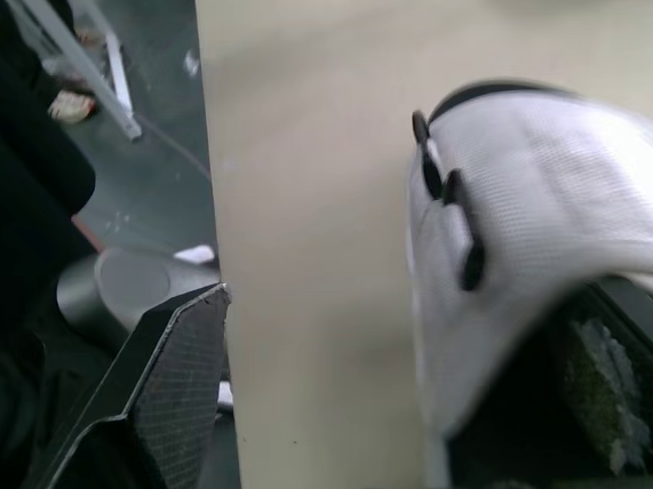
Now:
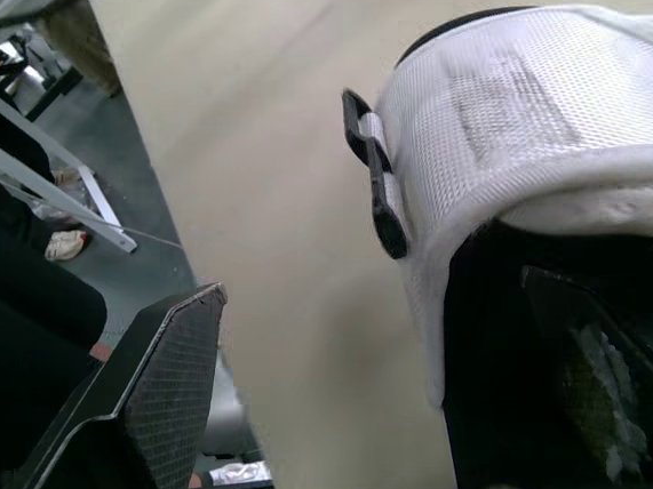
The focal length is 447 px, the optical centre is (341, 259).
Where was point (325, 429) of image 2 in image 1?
[290, 383]
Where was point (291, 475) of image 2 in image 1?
[248, 411]
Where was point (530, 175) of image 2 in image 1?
moved
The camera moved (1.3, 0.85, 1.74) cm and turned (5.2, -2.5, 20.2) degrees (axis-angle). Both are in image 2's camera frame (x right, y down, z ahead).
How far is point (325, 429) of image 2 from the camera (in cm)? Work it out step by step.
Match in image 1: (290, 383)
Lens distortion: small
Without the rotation = (290, 383) rotated by (-5.2, 2.5, -20.2) degrees = (362, 434)
Shift in x = 362 - 325 = 37 px
Pixels from centre = 362 - 341 = 21 px
Depth = (focal length * move right - pixels from centre * move ahead) / shift = (447 * 1.3 - 21 * 1.74) / 37 = (581.1 - 36.54) / 37 = 544.56 / 37 = 14.7 cm
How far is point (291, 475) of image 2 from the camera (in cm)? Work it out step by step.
Match in image 1: (248, 411)
Lens distortion: small
Without the rotation = (248, 411) rotated by (-5.2, 2.5, -20.2) degrees = (332, 477)
Shift in x = 332 - 291 = 41 px
Pixels from centre = 332 - 341 = -9 px
Depth = (focal length * move right - pixels from centre * move ahead) / shift = (447 * 1.3 - (-9) * 1.74) / 41 = (581.1 - (-15.66)) / 41 = 596.76 / 41 = 14.6 cm
